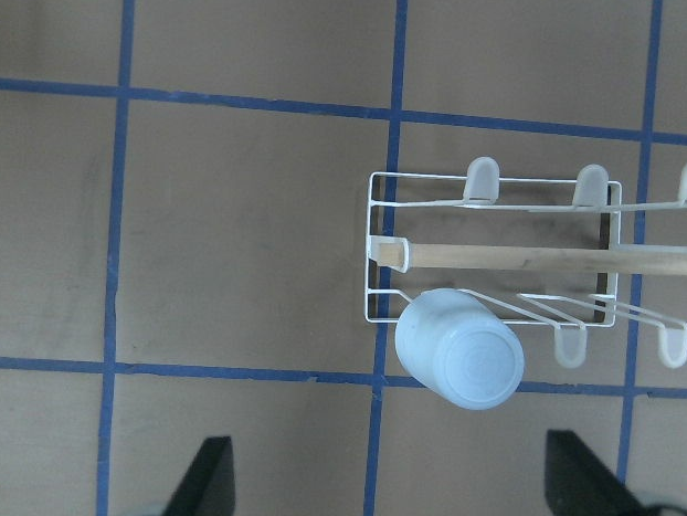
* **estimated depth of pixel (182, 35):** 44.2 cm
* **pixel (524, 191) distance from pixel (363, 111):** 16.2 cm
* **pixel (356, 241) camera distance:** 45.9 cm
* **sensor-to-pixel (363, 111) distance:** 45.4 cm
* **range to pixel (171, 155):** 44.7 cm
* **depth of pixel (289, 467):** 46.4 cm
